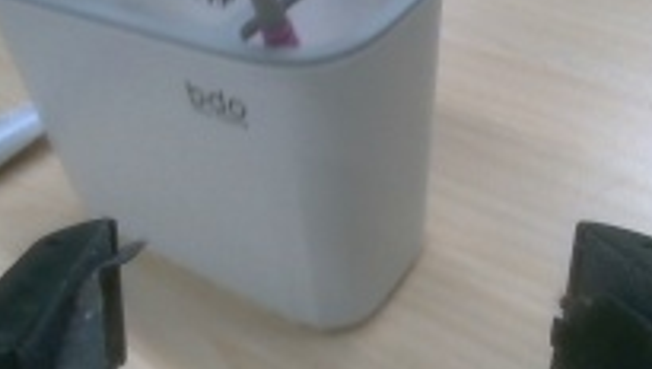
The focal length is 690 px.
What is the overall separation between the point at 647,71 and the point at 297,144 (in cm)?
23.7

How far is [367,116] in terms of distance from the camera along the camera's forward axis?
0.615 ft

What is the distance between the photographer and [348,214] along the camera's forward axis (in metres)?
0.208

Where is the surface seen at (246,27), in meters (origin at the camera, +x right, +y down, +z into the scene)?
(-0.021, -0.042, 0.186)

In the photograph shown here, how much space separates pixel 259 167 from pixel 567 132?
176 mm

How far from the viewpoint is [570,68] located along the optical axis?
0.360 meters

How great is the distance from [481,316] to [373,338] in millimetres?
39

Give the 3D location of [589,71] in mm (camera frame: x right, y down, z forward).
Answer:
(130, -56, 356)

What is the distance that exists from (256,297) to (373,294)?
0.044 m

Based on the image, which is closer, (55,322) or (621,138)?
(55,322)

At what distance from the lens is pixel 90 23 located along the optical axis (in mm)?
203

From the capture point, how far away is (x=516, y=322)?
0.799ft

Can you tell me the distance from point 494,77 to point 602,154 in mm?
73

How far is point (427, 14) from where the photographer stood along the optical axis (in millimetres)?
192

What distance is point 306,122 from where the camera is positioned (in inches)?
7.14

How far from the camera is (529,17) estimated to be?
0.402 m

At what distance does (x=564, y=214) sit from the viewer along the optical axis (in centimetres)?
28.2

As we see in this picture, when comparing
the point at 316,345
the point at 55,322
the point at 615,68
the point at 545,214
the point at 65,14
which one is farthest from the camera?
the point at 615,68

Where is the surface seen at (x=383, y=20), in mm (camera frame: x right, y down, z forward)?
(14, -40, 175)

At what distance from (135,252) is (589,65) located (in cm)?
24.3

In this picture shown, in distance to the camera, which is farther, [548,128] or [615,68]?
[615,68]

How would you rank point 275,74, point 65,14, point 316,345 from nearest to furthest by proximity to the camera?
point 275,74, point 65,14, point 316,345

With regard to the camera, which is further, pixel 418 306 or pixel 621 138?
pixel 621 138
